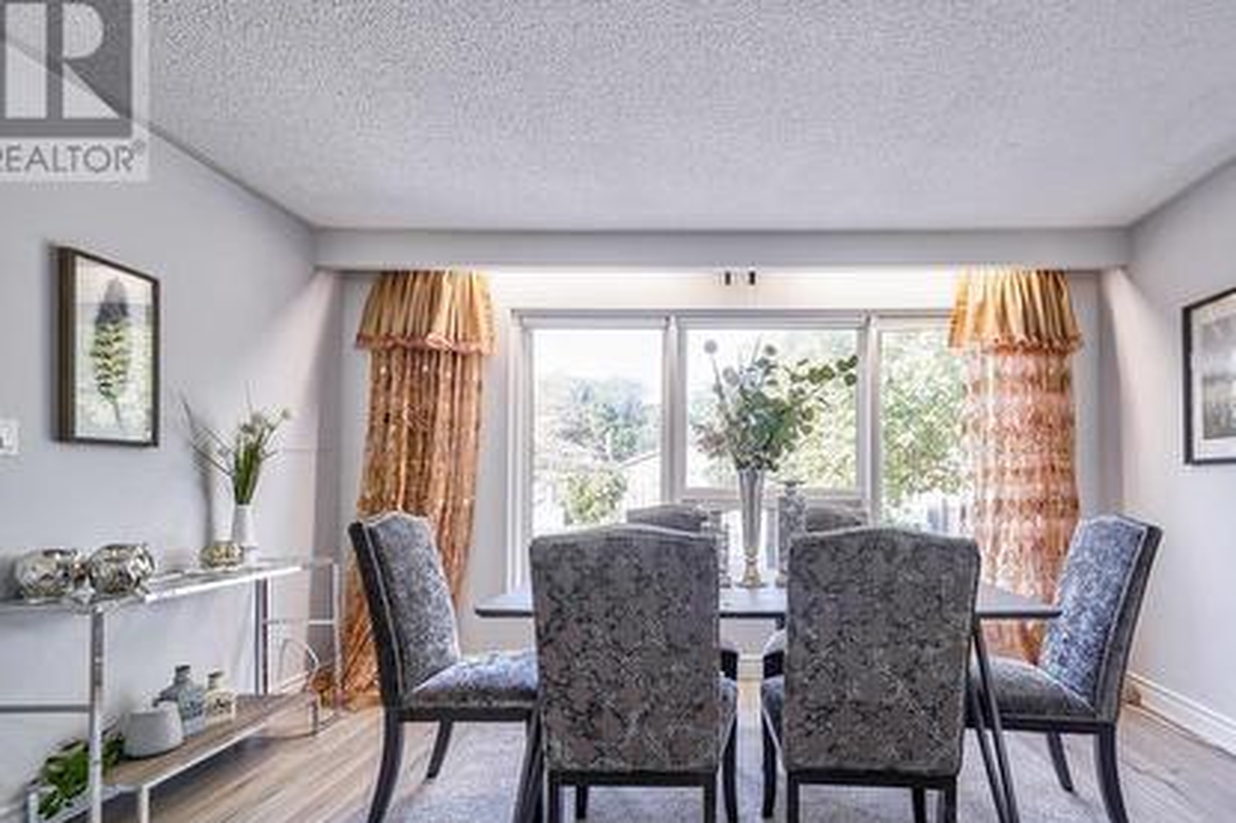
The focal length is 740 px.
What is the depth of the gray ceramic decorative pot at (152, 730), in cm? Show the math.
Opposite edges: (121, 730), (184, 730)
Actual span ≈ 20.7 cm
Apparent span = 184 - 121 = 63 px
Depth = focal length · actual span / apparent span = 740 · 20.7 / 63 = 243.1 cm
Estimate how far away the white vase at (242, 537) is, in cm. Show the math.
Opposite edges: (239, 504), (246, 564)
Actual span ≈ 24.3 cm
Apparent span = √((246 - 239)² + (564 - 504)²) = 60 px
Depth = focal length · actual span / apparent span = 740 · 24.3 / 60 = 299.7 cm
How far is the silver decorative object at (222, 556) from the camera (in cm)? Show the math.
Opposite edges: (200, 555), (244, 554)
Actual span ≈ 16.9 cm
Apparent span = √((244 - 200)² + (555 - 554)²) = 44 px
Depth = focal length · actual span / apparent span = 740 · 16.9 / 44 = 284.2 cm
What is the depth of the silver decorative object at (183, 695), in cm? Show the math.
Opposite edges: (168, 684), (205, 724)
Actual span ≈ 19.2 cm
Apparent span = √((205 - 168)² + (724 - 684)²) = 54 px
Depth = focal length · actual span / apparent span = 740 · 19.2 / 54 = 263.1 cm
